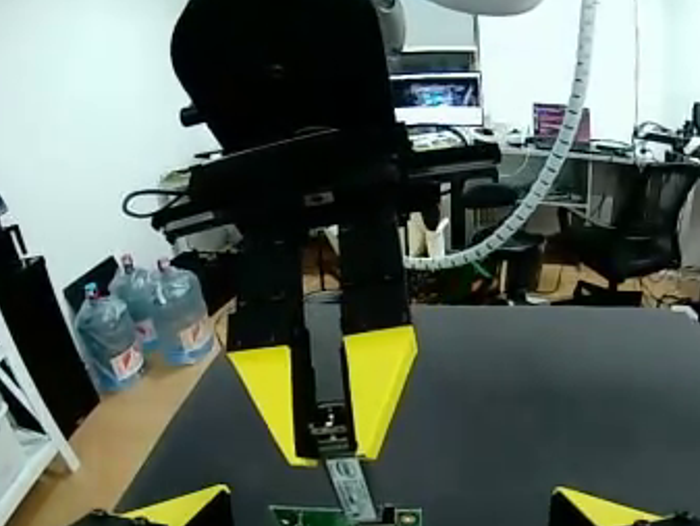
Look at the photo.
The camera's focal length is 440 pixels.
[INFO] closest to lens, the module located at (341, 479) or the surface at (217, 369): module located at (341, 479)
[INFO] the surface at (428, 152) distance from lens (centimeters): 15.9
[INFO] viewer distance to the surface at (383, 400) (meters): 0.117
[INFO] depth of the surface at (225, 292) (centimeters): 249.2
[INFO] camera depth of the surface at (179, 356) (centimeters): 190.2
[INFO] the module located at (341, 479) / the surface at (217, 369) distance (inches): 17.0
